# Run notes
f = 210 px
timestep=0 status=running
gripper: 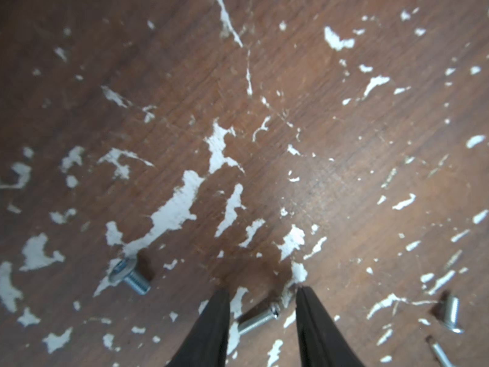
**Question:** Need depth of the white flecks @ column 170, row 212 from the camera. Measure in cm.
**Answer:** The white flecks @ column 170, row 212 sits about 9 centimetres away.

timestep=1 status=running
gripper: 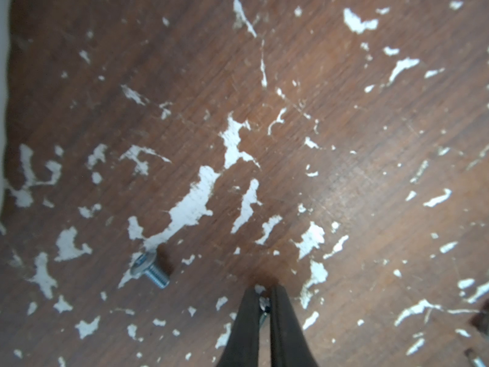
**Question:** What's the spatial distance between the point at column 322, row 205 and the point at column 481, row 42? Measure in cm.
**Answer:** Just about 8 centimetres.

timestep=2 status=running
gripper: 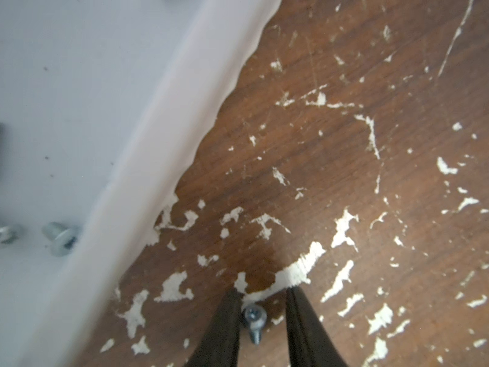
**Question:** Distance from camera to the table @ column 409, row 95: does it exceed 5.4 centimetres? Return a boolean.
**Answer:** true

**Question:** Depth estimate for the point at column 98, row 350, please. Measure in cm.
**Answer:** Roughly 10 centimetres.

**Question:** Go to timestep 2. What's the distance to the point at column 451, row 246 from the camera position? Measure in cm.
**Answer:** Somewhere near 10 centimetres.

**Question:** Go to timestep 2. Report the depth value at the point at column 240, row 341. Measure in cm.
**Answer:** Around 10 centimetres.

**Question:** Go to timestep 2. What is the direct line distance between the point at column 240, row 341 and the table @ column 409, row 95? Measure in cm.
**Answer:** 14 centimetres or so.

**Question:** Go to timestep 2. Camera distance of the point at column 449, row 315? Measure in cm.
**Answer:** Roughly 10 centimetres from the viewpoint.

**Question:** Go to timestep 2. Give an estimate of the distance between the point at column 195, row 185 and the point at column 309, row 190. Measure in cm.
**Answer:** ~5 centimetres

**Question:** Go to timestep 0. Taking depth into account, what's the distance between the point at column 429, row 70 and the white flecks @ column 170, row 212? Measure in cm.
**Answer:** approx 12 centimetres

